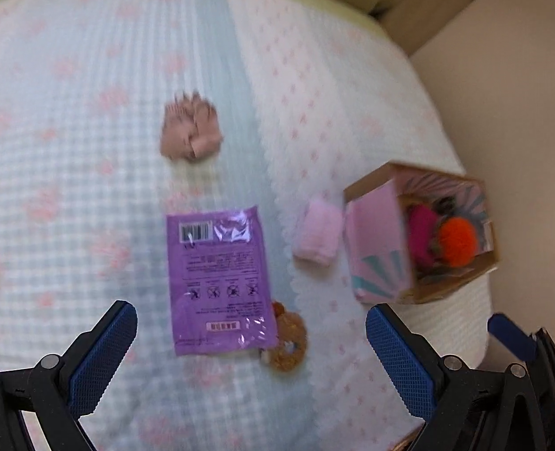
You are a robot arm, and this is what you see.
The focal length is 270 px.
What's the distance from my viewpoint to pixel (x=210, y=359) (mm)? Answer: 250 millimeters.
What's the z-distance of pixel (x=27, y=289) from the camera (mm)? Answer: 180 millimeters.
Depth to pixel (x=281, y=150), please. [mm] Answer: 347 millimeters.
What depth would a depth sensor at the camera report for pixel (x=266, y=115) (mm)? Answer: 351 millimeters.
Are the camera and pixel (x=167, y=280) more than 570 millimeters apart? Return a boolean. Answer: False
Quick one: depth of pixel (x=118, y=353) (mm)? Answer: 82 millimeters.
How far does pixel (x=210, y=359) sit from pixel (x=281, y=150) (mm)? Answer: 265 millimeters.
